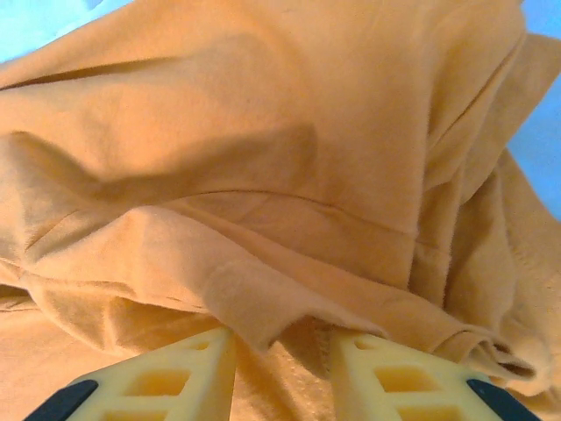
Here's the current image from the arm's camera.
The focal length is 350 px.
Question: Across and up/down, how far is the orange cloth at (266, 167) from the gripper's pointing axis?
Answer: left by 0.6 cm; up by 2.7 cm

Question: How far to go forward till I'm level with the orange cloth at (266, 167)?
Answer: 7.1 cm

